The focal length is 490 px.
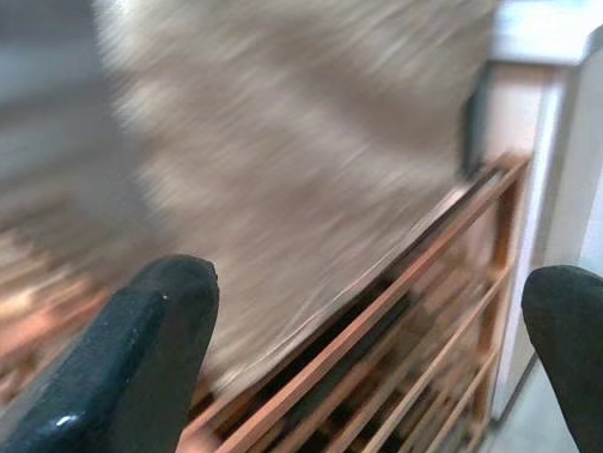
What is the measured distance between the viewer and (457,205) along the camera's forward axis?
1.656 feet

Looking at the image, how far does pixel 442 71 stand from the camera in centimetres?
39.3

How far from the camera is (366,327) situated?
41.2cm

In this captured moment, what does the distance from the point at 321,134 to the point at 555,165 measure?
46.8 centimetres

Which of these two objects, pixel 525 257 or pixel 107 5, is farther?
pixel 525 257

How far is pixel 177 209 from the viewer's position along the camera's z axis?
0.890 feet

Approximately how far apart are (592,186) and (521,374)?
0.356 metres

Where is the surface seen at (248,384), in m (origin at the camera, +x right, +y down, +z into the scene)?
(-0.035, 0.106, 0.327)

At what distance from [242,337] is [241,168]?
115 millimetres

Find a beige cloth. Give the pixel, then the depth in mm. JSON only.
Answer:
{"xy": [310, 145], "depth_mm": 312}

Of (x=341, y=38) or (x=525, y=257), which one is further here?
(x=525, y=257)

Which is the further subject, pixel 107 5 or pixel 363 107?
pixel 363 107

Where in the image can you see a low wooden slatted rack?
(428, 338)

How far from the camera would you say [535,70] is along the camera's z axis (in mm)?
601

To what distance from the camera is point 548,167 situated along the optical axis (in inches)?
25.34

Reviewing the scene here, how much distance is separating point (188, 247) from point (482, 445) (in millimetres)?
825

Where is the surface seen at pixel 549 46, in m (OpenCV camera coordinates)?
(0.300, -0.218, 0.569)

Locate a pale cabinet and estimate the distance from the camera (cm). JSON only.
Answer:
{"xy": [554, 206], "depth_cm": 68.2}

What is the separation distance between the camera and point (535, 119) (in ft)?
2.065

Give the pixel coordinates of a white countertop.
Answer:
(572,19)

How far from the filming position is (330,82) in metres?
0.309
